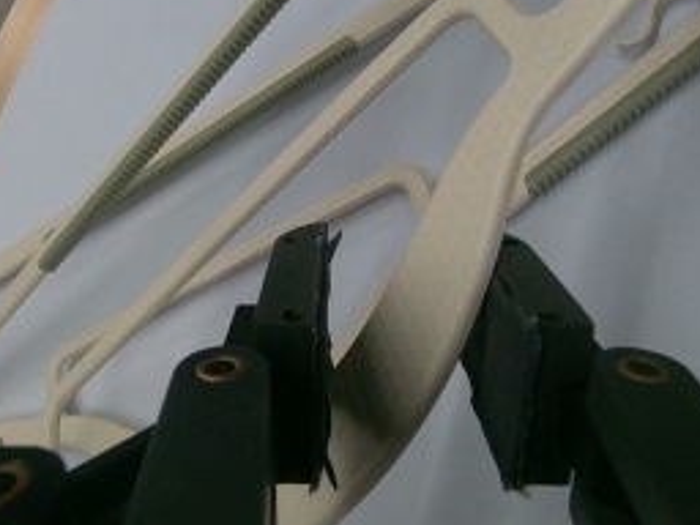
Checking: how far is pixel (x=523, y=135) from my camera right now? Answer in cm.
approx. 7.5 centimetres
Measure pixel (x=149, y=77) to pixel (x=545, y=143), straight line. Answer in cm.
approx. 17.4 centimetres
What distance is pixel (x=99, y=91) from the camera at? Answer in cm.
approx. 26.4 centimetres
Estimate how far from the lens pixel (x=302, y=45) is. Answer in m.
approx. 0.212 metres
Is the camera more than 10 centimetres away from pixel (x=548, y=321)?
no
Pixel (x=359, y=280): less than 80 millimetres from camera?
no
